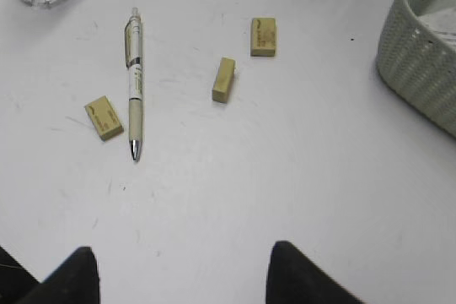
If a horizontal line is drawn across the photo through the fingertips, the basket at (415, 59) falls above it.
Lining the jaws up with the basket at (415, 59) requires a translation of 17.0 cm right and 3.2 cm up.
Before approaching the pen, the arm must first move 4.1 cm left and 4.5 cm up.
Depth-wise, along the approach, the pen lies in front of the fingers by 30.7 cm.
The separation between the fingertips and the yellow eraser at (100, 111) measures 26.1 cm.
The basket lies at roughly 29.9 cm from the camera.
